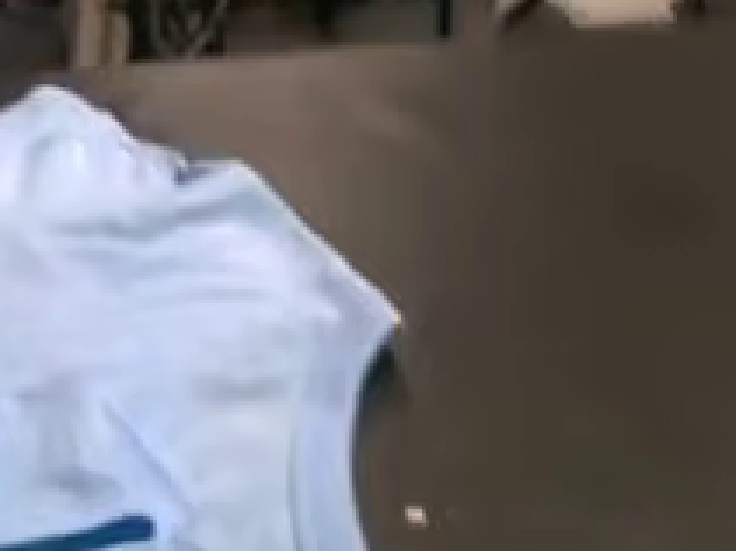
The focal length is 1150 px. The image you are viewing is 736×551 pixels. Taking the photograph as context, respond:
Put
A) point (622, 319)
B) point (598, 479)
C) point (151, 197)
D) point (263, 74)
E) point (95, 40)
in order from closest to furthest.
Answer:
point (598, 479)
point (622, 319)
point (151, 197)
point (263, 74)
point (95, 40)

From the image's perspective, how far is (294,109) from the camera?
21.83 inches

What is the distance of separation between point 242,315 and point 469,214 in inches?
4.73

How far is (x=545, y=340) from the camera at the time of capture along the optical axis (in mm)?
382

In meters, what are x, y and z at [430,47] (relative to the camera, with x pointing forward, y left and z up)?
(0.626, -0.030, 0.118)

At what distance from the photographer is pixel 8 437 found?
11.91 inches

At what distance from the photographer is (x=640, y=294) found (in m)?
0.408

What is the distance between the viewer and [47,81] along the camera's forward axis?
23.41 inches

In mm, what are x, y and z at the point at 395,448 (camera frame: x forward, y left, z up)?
(328, -7, -49)

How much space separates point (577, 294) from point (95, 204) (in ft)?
0.615

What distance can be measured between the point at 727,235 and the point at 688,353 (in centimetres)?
8.6

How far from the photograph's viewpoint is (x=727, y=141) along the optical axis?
0.523 meters

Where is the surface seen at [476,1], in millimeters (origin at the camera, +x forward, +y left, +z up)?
(1776, -150, 397)

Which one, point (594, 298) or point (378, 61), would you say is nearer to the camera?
point (594, 298)

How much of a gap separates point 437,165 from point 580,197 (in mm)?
62

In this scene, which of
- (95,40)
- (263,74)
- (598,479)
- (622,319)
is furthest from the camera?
(95,40)

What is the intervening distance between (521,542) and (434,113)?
0.956ft

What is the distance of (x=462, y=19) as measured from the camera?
179.3 cm

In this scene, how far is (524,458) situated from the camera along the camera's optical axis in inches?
12.87

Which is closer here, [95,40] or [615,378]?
[615,378]

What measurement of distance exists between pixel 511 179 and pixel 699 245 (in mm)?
84

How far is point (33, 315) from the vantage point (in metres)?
0.378

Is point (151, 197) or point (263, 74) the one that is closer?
point (151, 197)
